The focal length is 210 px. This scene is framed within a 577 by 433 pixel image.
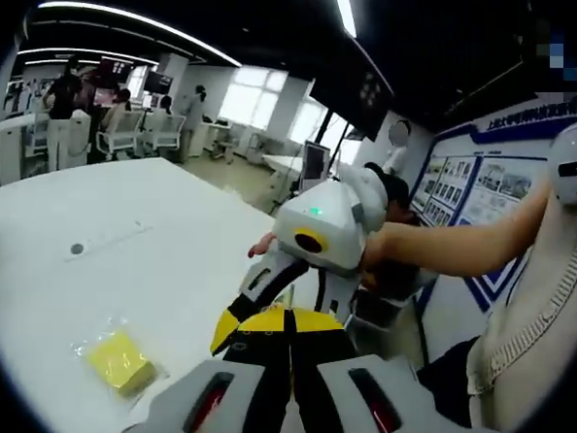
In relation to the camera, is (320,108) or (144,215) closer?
(144,215)

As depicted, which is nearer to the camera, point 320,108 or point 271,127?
point 320,108

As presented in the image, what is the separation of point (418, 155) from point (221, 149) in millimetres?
4420

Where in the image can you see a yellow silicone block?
(119, 358)

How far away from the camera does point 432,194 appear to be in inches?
108.32

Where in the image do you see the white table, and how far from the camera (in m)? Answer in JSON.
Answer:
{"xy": [119, 262], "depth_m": 0.342}

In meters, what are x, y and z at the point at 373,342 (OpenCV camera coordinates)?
(0.666, 0.992, 1.300)

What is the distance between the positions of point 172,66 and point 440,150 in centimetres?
729.2

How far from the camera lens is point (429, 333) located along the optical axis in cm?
137.1

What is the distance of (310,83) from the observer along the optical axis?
172.35 inches

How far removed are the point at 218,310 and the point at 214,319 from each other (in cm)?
2.7

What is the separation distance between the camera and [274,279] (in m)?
0.181

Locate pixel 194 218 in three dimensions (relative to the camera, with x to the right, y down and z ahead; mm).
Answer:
(-311, 9, 635)

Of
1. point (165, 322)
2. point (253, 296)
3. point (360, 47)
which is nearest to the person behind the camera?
point (253, 296)

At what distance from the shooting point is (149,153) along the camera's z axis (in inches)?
101.12

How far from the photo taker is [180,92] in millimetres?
5186

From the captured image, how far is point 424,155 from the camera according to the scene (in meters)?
3.670

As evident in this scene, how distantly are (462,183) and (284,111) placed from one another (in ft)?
14.120

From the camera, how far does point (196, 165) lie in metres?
3.537
